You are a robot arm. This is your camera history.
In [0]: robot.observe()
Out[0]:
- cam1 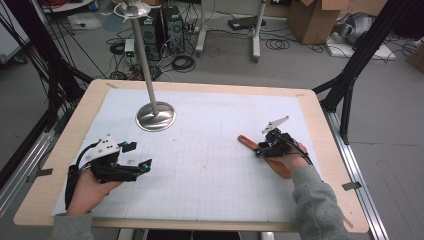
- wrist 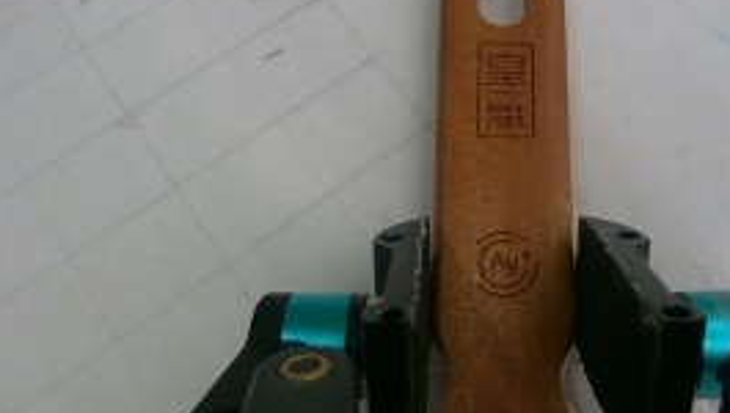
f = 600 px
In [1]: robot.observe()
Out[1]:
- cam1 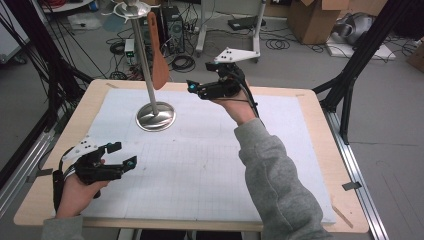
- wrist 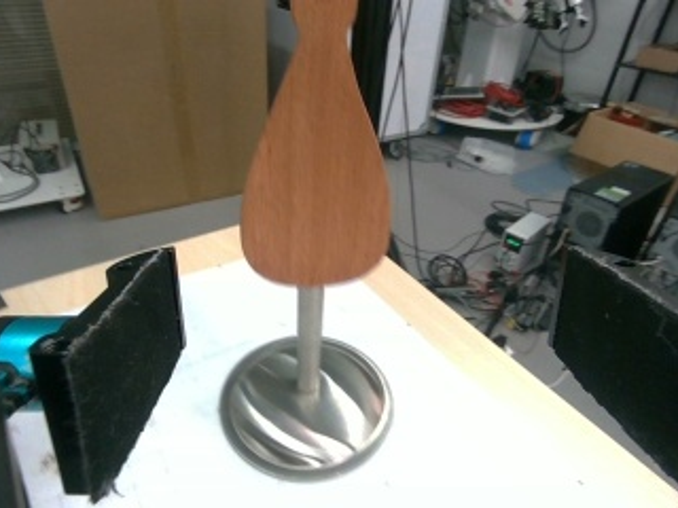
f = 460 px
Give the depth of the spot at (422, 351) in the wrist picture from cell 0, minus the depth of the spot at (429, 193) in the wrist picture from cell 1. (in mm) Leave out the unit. -2101
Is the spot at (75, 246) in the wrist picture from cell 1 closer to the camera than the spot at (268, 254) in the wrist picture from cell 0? no
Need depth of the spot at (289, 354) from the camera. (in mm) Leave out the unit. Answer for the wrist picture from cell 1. 434
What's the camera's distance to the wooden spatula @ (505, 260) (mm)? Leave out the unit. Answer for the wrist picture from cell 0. 87
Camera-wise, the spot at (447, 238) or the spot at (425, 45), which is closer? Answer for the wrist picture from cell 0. spot at (447, 238)
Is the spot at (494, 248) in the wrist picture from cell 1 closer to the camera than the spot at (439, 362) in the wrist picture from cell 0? no
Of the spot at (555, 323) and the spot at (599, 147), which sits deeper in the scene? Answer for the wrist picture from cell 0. spot at (599, 147)
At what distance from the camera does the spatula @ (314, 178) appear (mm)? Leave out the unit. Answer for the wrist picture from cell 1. 212
